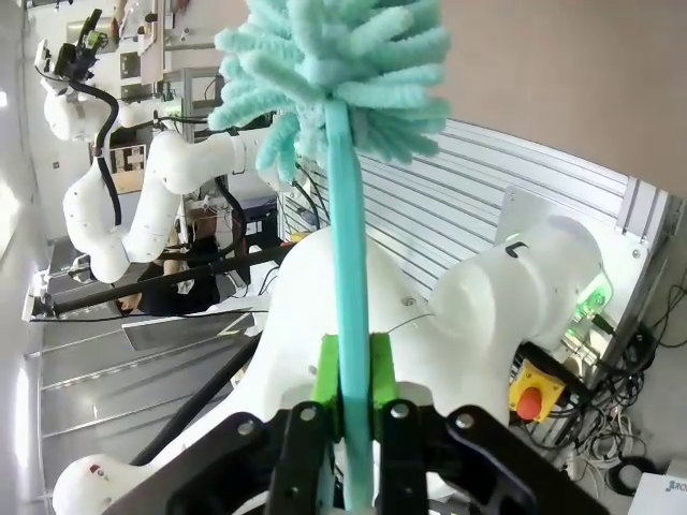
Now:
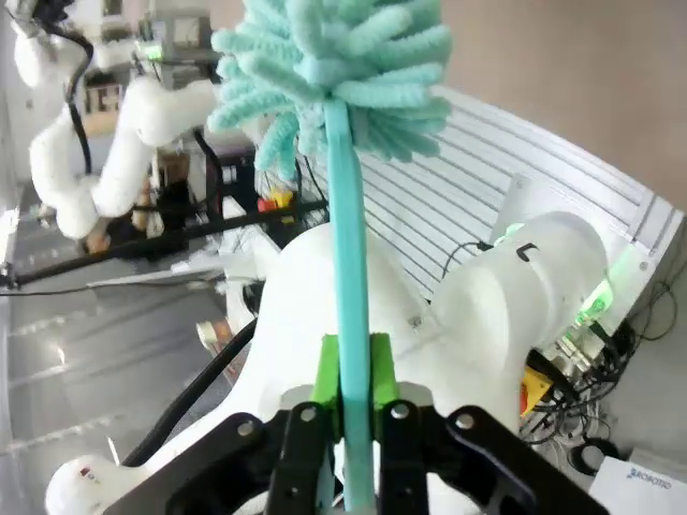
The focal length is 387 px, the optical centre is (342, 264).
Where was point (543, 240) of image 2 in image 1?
[532, 239]
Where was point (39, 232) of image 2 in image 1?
[71, 286]
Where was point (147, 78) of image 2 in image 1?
[169, 132]
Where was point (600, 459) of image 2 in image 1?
[638, 477]
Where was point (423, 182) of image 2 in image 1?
[428, 209]
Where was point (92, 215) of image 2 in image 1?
[124, 261]
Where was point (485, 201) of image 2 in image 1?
[485, 218]
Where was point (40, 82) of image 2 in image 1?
[69, 137]
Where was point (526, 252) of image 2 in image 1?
[515, 250]
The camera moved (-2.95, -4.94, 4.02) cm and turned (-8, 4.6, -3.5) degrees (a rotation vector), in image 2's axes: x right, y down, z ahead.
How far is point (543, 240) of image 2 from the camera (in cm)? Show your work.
In image 1: (532, 239)
Lens distortion: too large to triangulate
Depth ≈ 39.4 cm
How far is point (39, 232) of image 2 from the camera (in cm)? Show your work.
In image 1: (71, 286)
Lens distortion: too large to triangulate
Depth ≈ 397.8 cm
